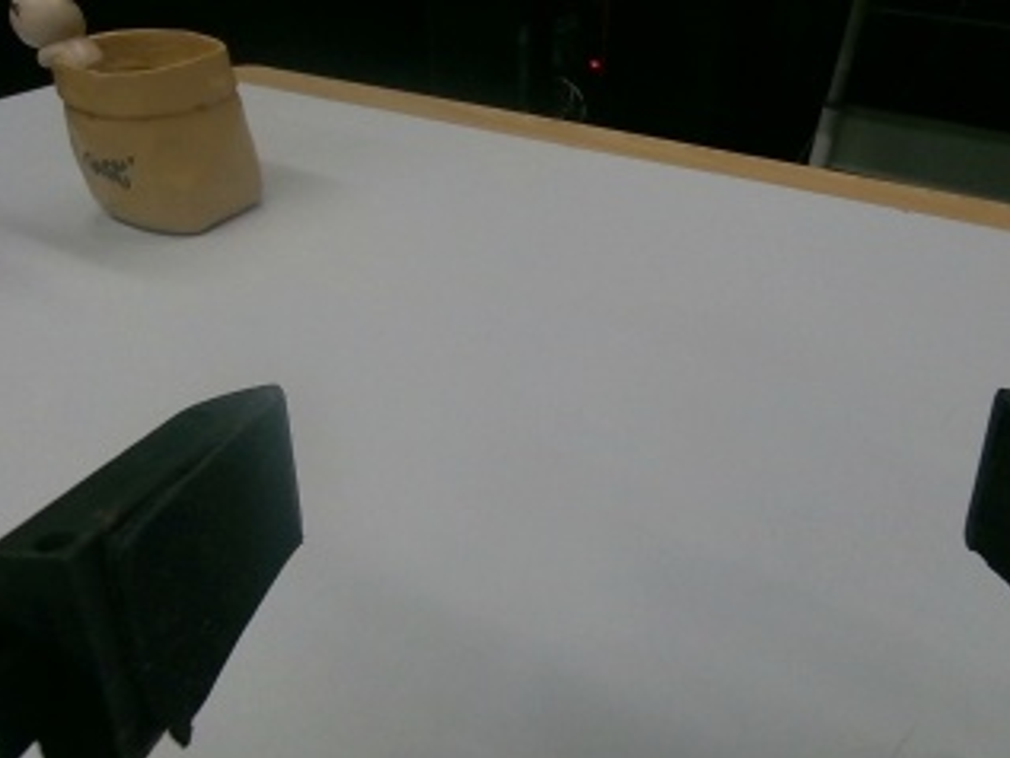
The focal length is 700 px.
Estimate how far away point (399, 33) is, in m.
1.356
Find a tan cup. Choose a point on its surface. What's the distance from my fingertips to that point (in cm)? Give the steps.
Where the fingertips would meet: pixel (623, 422), depth: about 11.2 cm
Tan cup: pixel (160, 135), depth: about 30.6 cm
Forward = object depth - fingertip depth = 30.6 - 11.2 = 19.4 cm
Right of the fingertips: about -19.0 cm
Down from the fingertips: about -11.6 cm
Distance = sqrt(forward^2 + right^2 + down^2) = sqrt(19.4^2 + (-19.0)^2 + (-11.6)^2) = 29.5 cm
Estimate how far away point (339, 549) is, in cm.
19.4
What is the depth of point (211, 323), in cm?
27.8
